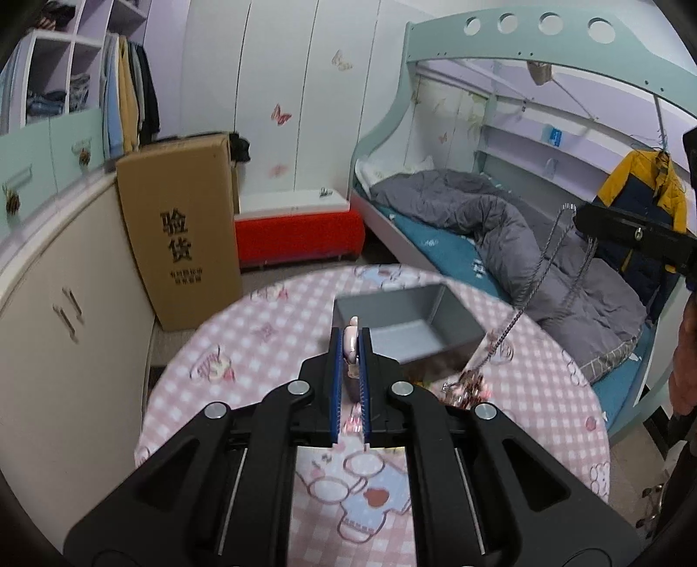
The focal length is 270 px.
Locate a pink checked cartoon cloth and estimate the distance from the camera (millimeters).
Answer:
(244, 340), 293 millimeters

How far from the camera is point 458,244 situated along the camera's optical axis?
1.207 m

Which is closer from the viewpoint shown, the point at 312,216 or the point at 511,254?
the point at 511,254

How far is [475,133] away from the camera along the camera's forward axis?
1886mm

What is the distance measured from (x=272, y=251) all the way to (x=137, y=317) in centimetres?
82.5

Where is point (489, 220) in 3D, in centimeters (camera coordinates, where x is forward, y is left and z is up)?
(111.7, -64.3, 22.8)

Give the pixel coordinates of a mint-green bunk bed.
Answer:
(540, 57)

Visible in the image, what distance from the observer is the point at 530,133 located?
147.7cm

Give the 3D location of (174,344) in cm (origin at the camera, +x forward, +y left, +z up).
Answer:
(102.6, 82.5, -35.3)

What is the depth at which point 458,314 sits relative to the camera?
0.294 m

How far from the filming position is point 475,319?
26.7 centimetres

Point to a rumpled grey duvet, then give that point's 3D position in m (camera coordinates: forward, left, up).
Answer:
(514, 244), at (0.879, -0.618, 0.092)

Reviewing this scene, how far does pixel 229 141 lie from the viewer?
106.4cm

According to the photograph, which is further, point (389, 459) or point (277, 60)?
point (277, 60)

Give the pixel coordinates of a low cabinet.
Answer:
(61, 297)

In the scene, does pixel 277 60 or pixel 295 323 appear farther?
pixel 277 60

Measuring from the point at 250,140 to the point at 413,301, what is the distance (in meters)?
1.496

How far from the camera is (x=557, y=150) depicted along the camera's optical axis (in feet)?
4.283

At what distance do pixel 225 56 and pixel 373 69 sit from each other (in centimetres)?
92.0

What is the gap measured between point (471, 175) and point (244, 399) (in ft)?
6.083

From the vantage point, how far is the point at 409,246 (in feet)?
4.048
